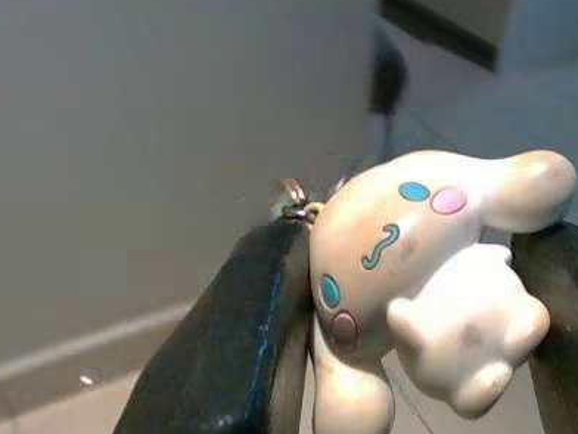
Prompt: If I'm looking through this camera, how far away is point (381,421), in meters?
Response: 0.085

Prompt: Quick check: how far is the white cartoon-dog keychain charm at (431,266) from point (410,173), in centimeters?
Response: 1.4

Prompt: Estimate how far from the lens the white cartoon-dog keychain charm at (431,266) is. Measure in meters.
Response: 0.080

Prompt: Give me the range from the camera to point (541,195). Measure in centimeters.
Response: 8.1

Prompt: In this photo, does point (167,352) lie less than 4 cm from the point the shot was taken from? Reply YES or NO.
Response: NO.

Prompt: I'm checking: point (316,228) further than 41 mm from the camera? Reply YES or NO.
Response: YES.

